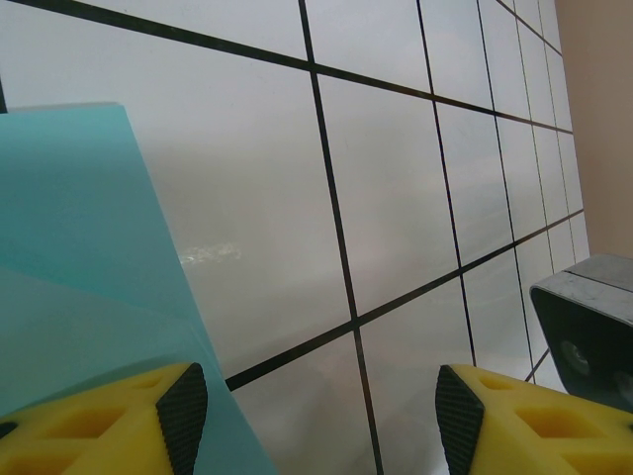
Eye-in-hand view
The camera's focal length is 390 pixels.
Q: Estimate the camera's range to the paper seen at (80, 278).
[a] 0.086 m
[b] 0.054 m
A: a
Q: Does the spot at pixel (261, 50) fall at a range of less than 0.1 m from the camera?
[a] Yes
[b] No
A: b
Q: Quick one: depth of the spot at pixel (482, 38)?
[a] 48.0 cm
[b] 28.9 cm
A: b
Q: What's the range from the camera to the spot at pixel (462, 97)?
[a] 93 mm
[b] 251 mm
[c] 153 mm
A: b
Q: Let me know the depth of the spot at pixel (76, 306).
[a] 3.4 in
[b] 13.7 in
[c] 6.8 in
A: a
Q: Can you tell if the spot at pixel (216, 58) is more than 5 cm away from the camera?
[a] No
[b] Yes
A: b
